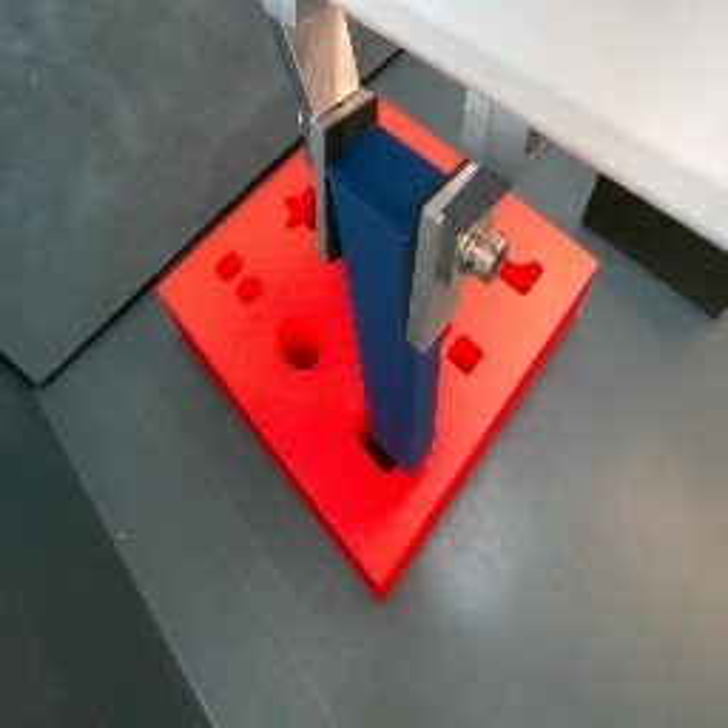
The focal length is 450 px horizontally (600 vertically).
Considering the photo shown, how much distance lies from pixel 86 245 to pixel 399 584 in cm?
31.6

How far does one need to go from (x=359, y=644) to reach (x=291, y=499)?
0.279 feet

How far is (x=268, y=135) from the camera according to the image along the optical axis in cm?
42.7

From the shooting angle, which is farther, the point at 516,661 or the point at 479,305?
the point at 479,305

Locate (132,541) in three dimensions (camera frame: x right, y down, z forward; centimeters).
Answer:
(-15.6, 9.2, 30.9)

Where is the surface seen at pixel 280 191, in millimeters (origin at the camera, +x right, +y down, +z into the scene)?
(-61, -106, 359)

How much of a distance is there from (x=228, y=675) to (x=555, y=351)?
0.287m

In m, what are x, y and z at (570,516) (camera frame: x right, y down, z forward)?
(0.143, 0.074, 0.295)

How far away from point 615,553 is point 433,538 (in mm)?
116

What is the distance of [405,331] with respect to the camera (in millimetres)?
155

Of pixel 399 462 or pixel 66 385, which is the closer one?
pixel 399 462

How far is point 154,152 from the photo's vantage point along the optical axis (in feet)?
1.248

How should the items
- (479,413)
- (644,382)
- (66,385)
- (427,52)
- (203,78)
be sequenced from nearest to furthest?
(427,52) < (479,413) < (644,382) < (66,385) < (203,78)

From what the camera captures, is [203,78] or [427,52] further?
[203,78]

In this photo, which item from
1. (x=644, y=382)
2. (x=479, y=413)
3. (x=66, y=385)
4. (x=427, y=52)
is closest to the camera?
(x=427, y=52)

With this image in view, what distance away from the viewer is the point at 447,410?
0.908ft

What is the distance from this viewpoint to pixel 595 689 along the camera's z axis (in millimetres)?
257

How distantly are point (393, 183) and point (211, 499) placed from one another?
244mm

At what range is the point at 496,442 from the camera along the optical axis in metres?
0.318

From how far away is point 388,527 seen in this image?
0.252m

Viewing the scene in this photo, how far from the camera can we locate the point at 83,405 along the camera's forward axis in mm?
353

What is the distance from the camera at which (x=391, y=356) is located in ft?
0.579

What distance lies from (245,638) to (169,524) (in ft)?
0.272
